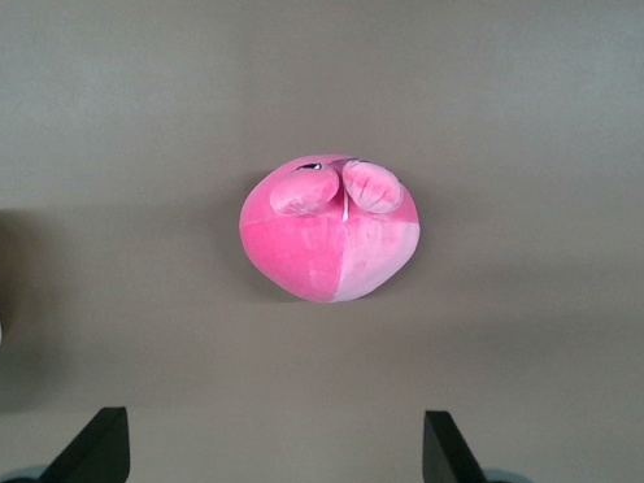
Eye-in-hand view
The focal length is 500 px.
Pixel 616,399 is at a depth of sixty-four centimetres.
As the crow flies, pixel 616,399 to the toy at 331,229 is forty-seven centimetres.
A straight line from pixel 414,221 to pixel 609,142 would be twenty-seven centimetres long.
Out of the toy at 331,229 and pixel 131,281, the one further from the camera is pixel 131,281.
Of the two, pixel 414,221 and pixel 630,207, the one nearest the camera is pixel 414,221.
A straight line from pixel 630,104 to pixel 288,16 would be forty-one centimetres long.
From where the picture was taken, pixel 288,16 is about fifty-six centimetres away.
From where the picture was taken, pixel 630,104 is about fifty-eight centimetres away.
